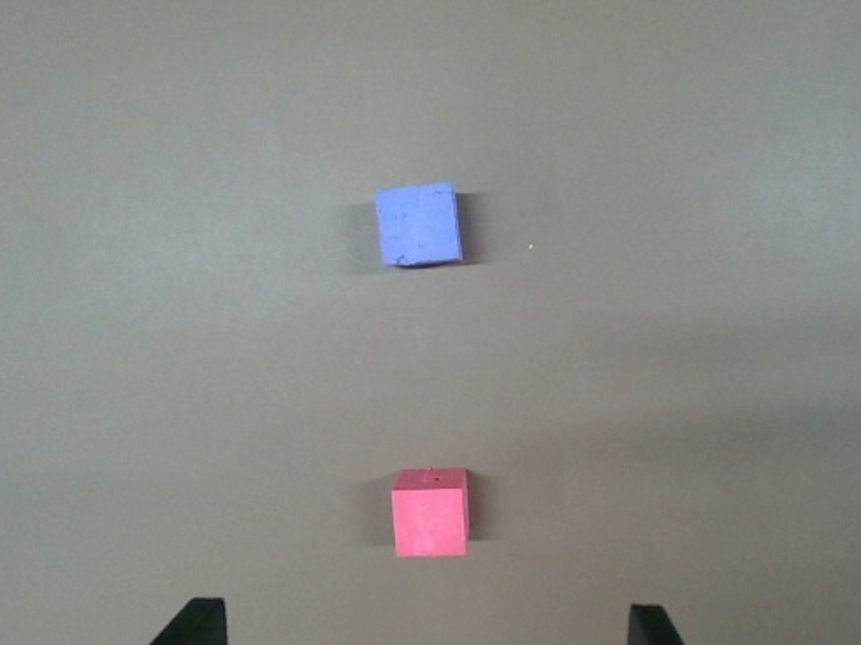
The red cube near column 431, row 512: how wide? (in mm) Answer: 65mm
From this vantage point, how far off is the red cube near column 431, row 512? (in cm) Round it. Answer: 57cm
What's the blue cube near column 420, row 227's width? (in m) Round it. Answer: 0.06m
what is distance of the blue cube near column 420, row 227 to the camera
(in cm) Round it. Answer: 54cm
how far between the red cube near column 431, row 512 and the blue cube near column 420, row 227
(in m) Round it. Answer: 0.23m
